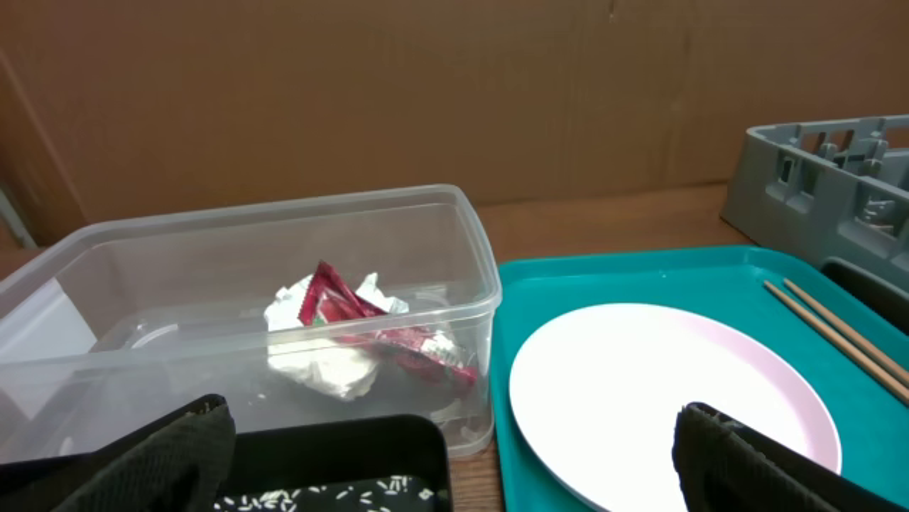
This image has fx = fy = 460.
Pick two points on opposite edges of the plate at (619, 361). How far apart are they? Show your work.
Real size: about 18.3 cm
Edge pixels: (512, 408), (825, 408)
Size in the image = 825 - 512 = 313 px
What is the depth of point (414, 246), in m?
0.415
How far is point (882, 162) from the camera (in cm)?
52.4
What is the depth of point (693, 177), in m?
0.631
